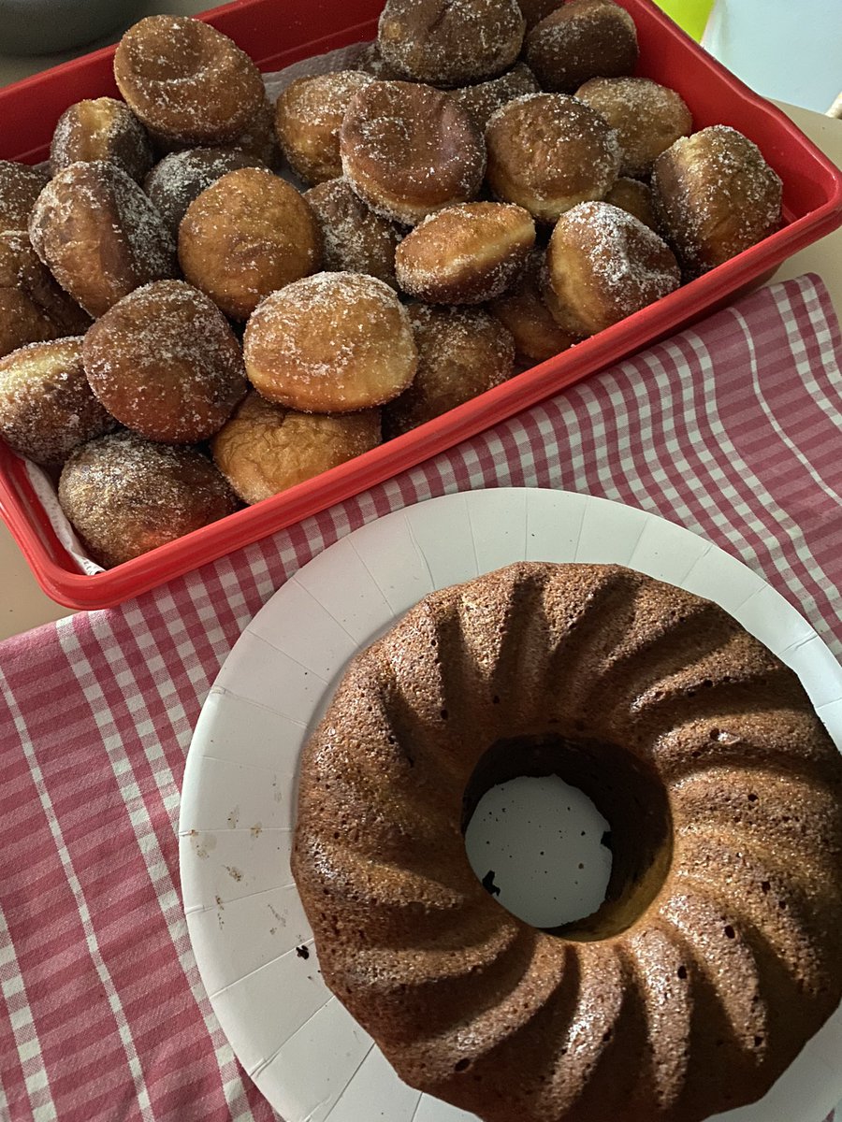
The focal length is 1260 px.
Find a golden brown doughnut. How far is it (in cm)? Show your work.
Pixel: (139, 495)
Opposite edges: (58, 499), (231, 490)
Apparent size = sqrt((231 - 58)^2 + (499 - 490)^2) = 173 px
True size ≈ 7.6 cm
Depth = focal length * true size / apparent size = 1260 * 7.6 / 173 = 55.4 cm
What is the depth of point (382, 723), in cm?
49.9
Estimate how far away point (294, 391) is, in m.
0.554
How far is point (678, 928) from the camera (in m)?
0.476
